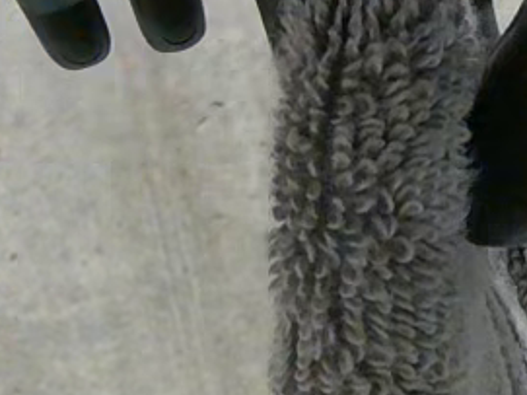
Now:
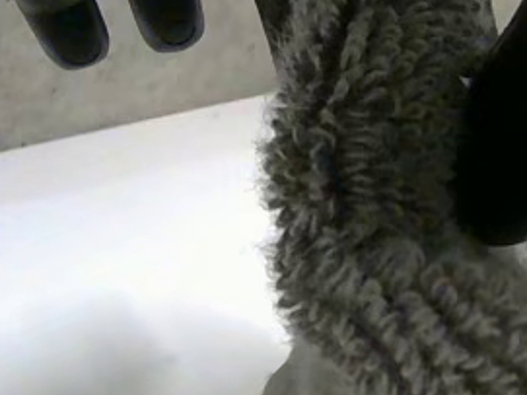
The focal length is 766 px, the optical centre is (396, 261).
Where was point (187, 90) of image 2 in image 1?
out of view
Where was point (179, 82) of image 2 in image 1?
out of view
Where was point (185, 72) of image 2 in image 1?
out of view
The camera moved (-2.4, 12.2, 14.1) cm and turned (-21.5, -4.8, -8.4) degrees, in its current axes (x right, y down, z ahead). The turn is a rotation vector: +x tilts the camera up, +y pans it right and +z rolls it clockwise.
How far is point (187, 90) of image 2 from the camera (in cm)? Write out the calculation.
Same point in image 1: out of view, so can't triangulate
Depth ≈ 58.8 cm
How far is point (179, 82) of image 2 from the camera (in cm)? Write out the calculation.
Same point in image 1: out of view, so can't triangulate
Depth ≈ 58.4 cm
